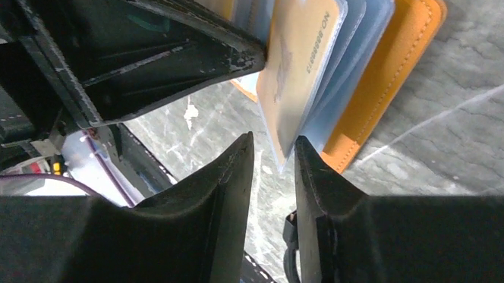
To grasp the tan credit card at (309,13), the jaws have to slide right.
